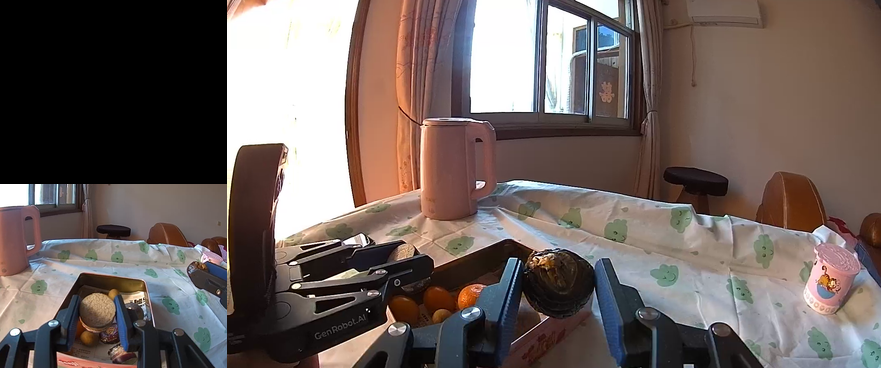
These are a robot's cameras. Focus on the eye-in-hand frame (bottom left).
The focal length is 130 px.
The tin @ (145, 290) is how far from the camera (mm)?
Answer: 263
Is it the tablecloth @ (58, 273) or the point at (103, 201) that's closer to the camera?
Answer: tablecloth @ (58, 273)
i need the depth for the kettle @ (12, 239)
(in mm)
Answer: 283
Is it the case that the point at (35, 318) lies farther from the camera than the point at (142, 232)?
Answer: no
